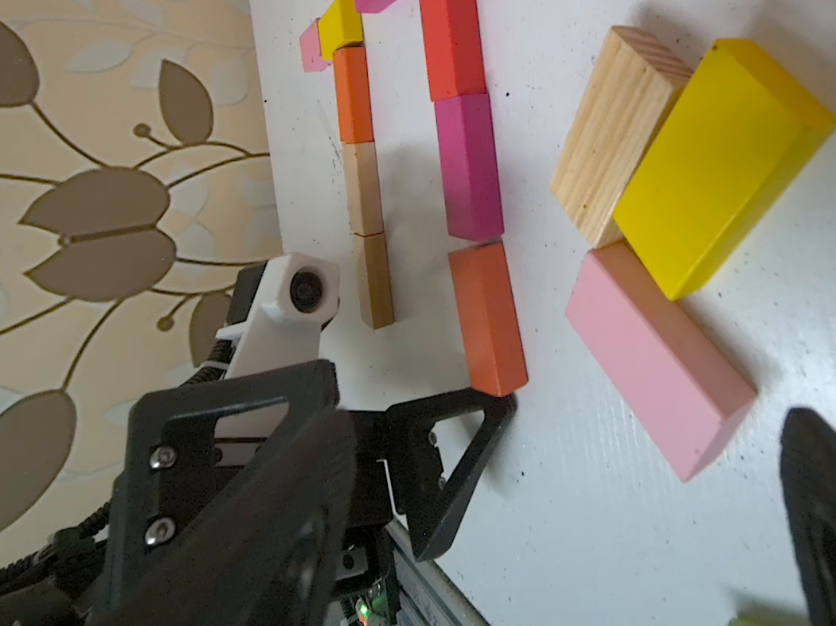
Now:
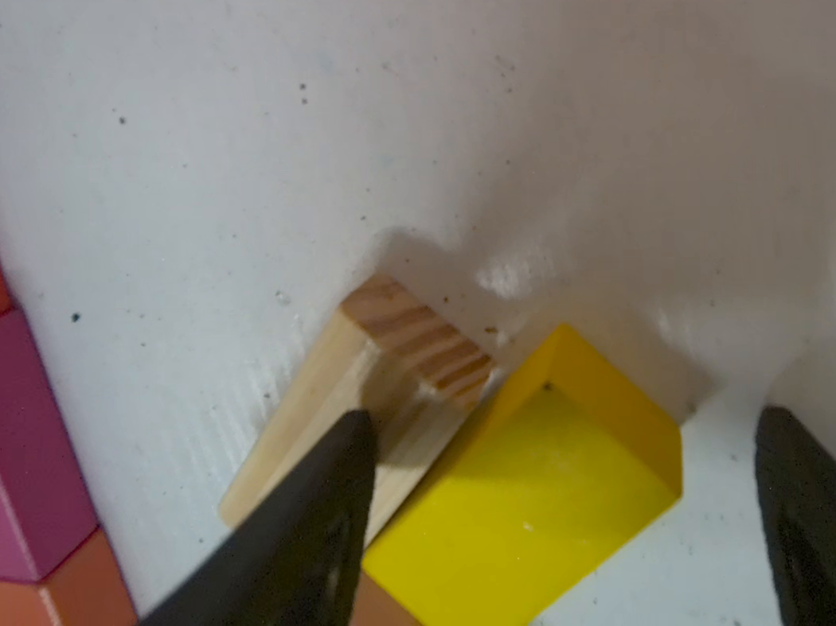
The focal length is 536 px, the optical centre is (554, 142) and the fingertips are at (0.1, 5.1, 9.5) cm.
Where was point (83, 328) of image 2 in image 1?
[509, 101]
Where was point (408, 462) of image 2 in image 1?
[639, 133]
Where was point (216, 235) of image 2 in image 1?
[567, 25]
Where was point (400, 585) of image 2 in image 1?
[631, 231]
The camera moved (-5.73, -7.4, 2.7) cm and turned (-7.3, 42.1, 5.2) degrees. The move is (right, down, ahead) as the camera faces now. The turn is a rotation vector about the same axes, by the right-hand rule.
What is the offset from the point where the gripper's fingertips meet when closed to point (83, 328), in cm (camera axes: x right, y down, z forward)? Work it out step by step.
Same point in image 1: (509, 101)
Lens distortion: small
Corrected for the turn = (509, 101) rotated by (7.3, -42.1, -5.2) degrees = (-38, 23)
Disparity in y = 23 - 328 = -305 px
Pixels from centre = 23 - 142 = -119 px
Depth = (focal length · move down - pixels from centre · move ahead) / disparity = (536 · (-7.4) - (-119) · 2.7) / (-305) = (-3966.4 - (-321.3)) / (-305) = -3645.1 / (-305) = 12.0 cm
Right of the camera ≈ -10.6 cm
Down from the camera ≈ 3.9 cm
Offset = (right, down, depth) - fingertips = (-10.6, 3.9, 12.0) - (0.1, 5.1, 9.5) = (-10.7, -1.2, 2.5) cm
Between the fingers? no
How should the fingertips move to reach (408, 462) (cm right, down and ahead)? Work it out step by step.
Same point in image 1: (639, 133)
Lens distortion: small
Corrected for the turn = (639, 133) rotated by (7.3, -42.1, -5.2) degrees = (198, 65)
Disparity in y = 65 - 462 = -397 px
Pixels from centre = 65 - 142 = -77 px
Depth = (focal length · move down - pixels from centre · move ahead) / disparity = (536 · (-7.4) - (-77) · 2.7) / (-397) = (-3966.4 - (-207.9)) / (-397) = -3758.5 / (-397) = 9.5 cm
Right of the camera ≈ -2.6 cm
Down from the camera ≈ 5.3 cm
Offset = (right, down, depth) - fingertips = (-2.6, 5.3, 9.5) - (0.1, 5.1, 9.5) = (-2.7, 0.2, 0.0) cm
Between the fingers? maybe
